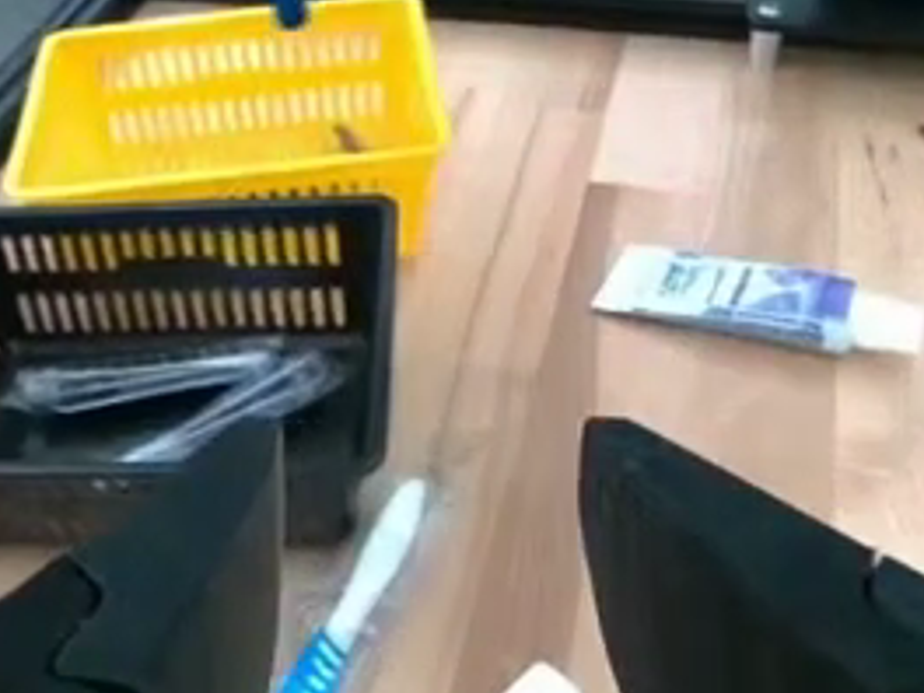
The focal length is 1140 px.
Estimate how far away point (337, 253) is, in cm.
37.2
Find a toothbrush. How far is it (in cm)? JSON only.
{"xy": [320, 666], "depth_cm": 29.1}
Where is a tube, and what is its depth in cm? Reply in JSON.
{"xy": [796, 306], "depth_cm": 36.3}
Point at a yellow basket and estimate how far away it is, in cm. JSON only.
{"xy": [211, 106], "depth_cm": 47.8}
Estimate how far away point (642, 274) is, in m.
0.40
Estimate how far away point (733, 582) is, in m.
0.07
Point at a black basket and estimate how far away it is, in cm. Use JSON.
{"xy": [40, 285], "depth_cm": 39.1}
